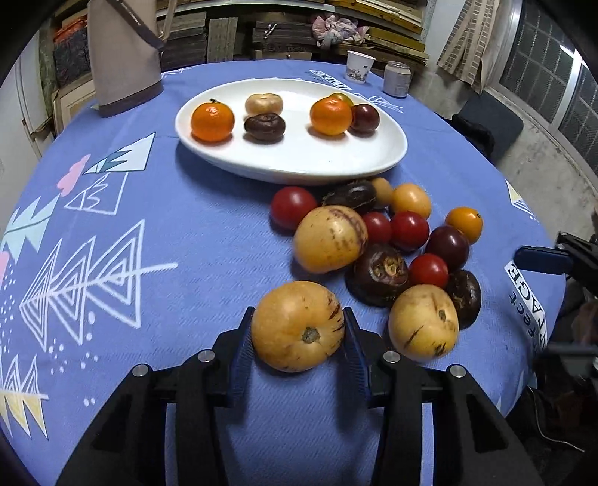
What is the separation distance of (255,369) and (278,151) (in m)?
0.187

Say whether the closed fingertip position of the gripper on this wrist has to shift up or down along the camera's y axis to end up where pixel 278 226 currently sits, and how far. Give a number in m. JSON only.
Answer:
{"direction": "up", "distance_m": 0.055}

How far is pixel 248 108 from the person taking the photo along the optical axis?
21.7 cm

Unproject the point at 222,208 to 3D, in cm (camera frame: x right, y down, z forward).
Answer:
(-5.9, -3.6, 16.9)

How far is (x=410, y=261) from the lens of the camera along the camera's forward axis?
0.163 m

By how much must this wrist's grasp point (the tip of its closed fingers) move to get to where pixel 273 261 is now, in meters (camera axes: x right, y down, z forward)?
(-0.017, -0.031, 0.018)

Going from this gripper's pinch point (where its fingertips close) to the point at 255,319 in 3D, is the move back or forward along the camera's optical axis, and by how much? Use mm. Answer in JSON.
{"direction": "back", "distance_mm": 33}

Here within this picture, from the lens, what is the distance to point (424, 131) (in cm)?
33.0

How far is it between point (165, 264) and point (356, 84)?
22.56 inches

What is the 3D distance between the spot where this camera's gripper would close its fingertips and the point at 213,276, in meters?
0.058

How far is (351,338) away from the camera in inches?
3.66

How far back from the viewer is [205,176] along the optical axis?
7.33 inches

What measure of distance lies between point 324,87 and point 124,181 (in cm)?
30.0

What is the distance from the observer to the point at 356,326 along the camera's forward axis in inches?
3.86

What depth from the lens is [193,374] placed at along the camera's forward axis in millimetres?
64

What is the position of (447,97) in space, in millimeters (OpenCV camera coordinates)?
(1058, -1124, 1098)

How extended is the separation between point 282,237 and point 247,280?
41 mm

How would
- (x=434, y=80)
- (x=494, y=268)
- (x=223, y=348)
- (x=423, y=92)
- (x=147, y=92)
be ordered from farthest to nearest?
1. (x=423, y=92)
2. (x=434, y=80)
3. (x=147, y=92)
4. (x=494, y=268)
5. (x=223, y=348)

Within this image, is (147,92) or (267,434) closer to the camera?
(267,434)

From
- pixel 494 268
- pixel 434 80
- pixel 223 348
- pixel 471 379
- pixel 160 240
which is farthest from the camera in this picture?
pixel 434 80

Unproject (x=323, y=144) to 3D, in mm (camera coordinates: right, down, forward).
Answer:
(26, -117, 224)

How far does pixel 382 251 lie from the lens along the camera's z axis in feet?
0.450

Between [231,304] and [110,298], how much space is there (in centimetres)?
9.0

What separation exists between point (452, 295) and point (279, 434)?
0.129 meters

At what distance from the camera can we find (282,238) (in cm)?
16.0

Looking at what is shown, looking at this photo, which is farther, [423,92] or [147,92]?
[423,92]

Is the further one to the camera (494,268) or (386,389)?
(494,268)
